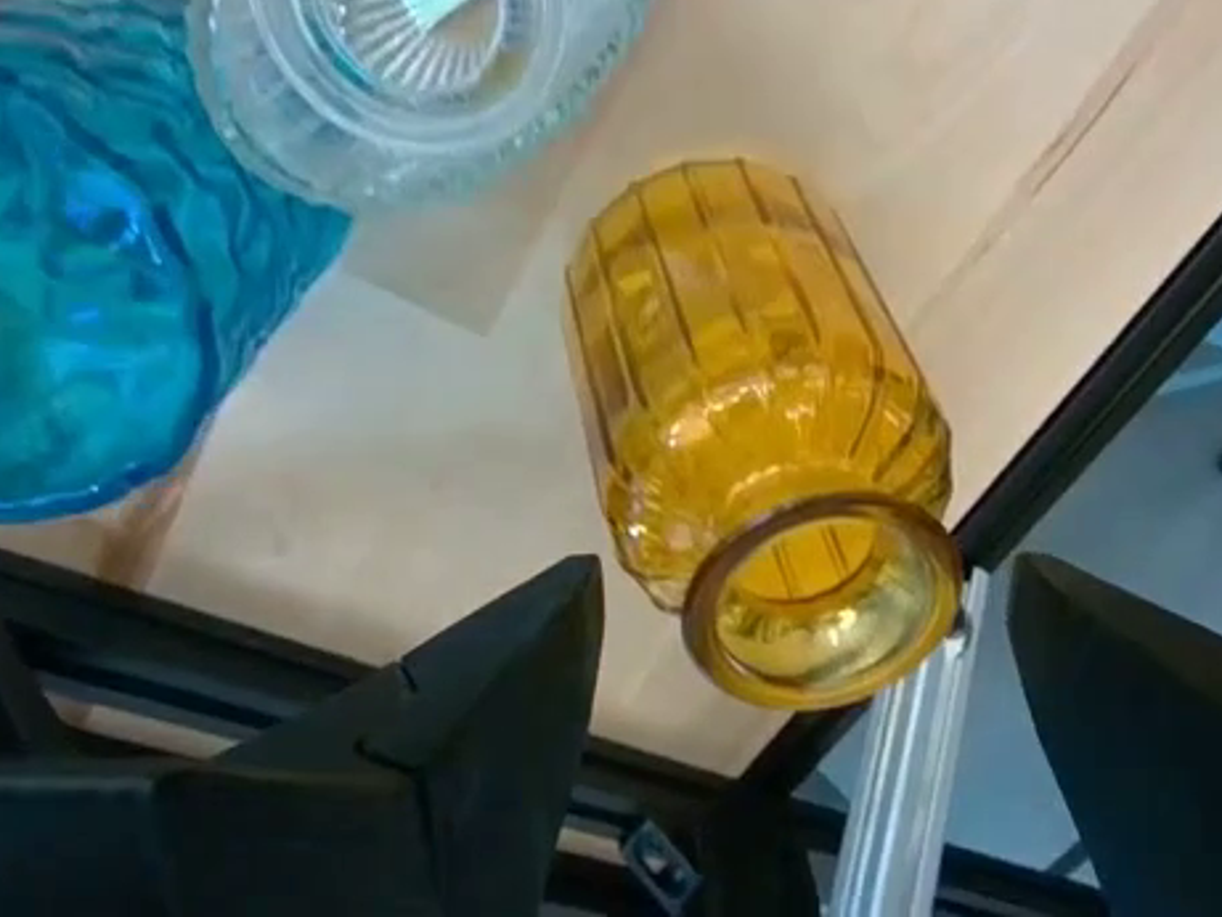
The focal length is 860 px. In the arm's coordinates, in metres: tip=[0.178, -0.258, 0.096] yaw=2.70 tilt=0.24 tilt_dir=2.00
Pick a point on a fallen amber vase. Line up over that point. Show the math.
Fallen amber vase: at (748, 454)
Where the gripper would land: (805, 564)
Error right in the picture ≈ -0.007 m
Error up in the picture ≈ 0.014 m
Picture right, in the arm's axes = (cos(yaw), sin(yaw)) = (cos(2.70), sin(2.70)) = (-0.904, 0.427)
Picture up, in the arm's axes = (-sin(yaw), cos(yaw)) = (-0.427, -0.904)
Move = error right * picture right + error up * picture up = -0.007 * (-0.904, 0.427) + 0.014 * (-0.427, -0.904) = (0.000, -0.016) m
Goal = tip + move = (0.178, -0.258) + (0.000, -0.016) = (0.178, -0.274) m
Distance to move = sqrt(0.000^2 + (-0.016)^2) = 0.016 m
Lined up before moving (within 0.02 m)? 0.016 < 0.02, so yes
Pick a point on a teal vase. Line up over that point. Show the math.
Teal vase: at (33, 279)
Where the gripper would land: (805, 564)
Error right in the picture ≈ -0.089 m
Error up in the picture ≈ 0.040 m
Picture right, in the arm's axes = (cos(yaw), sin(yaw)) = (cos(2.70), sin(2.70)) = (-0.904, 0.427)
Picture up, in the arm's axes = (-sin(yaw), cos(yaw)) = (-0.427, -0.904)
Move = error right * picture right + error up * picture up = -0.089 * (-0.904, 0.427) + 0.040 * (-0.427, -0.904) = (0.063, -0.074) m
Goal = tip + move = (0.178, -0.258) + (0.063, -0.074) = (0.241, -0.332) m
Distance to move = sqrt(0.063^2 + (-0.074)^2) = 0.097 m
Lined up before moving (within 0.02 m)? 0.097 >= 0.02, so no
